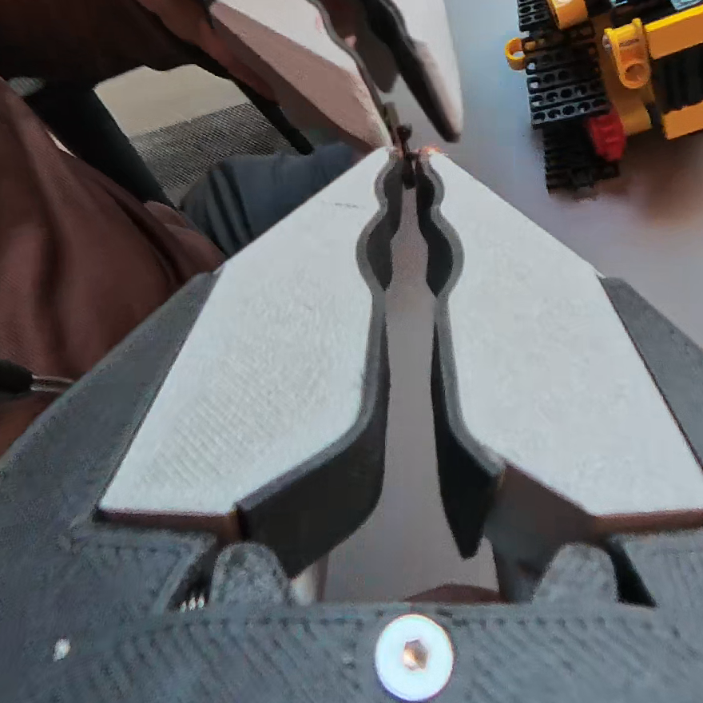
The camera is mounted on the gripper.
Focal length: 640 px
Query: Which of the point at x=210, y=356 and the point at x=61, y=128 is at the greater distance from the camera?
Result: The point at x=61, y=128 is the farther one.
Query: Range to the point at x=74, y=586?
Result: 66 mm from the camera.
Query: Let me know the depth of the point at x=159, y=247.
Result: It's 348 mm away.
